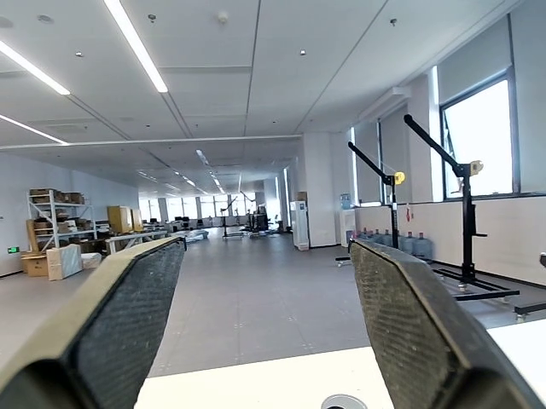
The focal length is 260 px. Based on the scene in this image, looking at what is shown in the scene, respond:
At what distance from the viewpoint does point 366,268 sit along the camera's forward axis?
88 millimetres

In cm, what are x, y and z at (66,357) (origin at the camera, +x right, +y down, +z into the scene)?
(-5.1, 3.4, 6.4)

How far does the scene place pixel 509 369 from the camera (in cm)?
6.1

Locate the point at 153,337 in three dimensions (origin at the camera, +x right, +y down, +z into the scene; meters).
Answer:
(-0.038, 0.036, 0.082)

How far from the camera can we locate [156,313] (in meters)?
0.083

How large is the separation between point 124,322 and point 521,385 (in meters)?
0.101

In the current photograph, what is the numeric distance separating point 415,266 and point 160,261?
0.076m

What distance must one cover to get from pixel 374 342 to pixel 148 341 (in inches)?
2.84

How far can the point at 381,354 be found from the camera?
0.082 metres

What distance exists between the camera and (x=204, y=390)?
37.4cm

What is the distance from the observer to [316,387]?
1.216 ft

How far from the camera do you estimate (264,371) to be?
410 mm

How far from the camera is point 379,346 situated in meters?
0.083

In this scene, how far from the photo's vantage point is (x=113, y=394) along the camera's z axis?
2.97 inches

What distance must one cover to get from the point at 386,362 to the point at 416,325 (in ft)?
0.069

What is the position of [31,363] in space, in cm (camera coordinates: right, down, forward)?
(-5.8, 3.3, 6.1)
